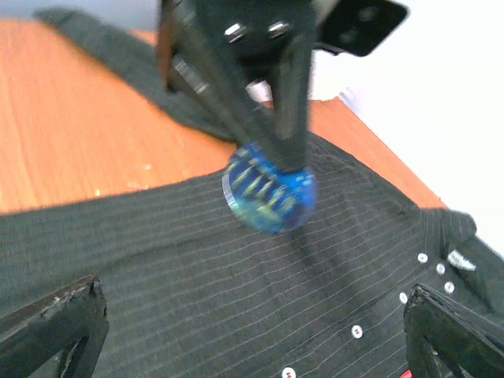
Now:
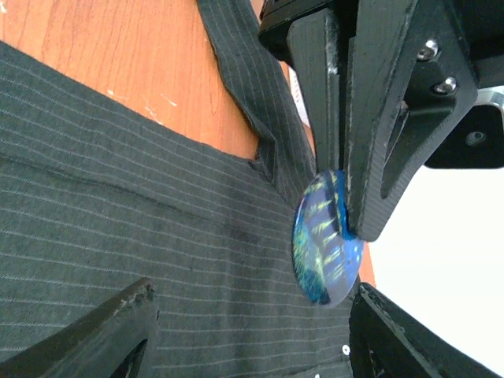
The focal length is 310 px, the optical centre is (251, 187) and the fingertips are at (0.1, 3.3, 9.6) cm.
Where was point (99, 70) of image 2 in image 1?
[80, 183]
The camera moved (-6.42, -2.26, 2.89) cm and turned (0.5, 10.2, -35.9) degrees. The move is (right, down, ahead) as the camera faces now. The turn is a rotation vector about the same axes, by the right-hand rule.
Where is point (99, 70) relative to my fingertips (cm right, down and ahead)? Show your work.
Same point in image 1: (80, 183)
Lens distortion: small
Corrected for the turn = (80, 183) rotated by (-0.5, -10.2, 35.9) degrees = (43, 56)
Disparity in x = 43 - 99 = -56 px
Pixels from centre = 43 - 251 = -208 px
Depth = (focal length × move right - pixels from centre × move ahead) / disparity = (310 × (-6.42) - (-208) × 2.89) / (-56) = (-1990.2 - (-601.12)) / (-56) = -1389.08 / (-56) = 24.8 cm
Right of the camera ≈ -12.3 cm
Down from the camera ≈ -9.5 cm
Offset = (right, down, depth) - fingertips = (-12.3, -9.5, 24.8) - (0.1, 3.3, 9.6) = (-12.4, -12.8, 15.2) cm
Between the fingers? no
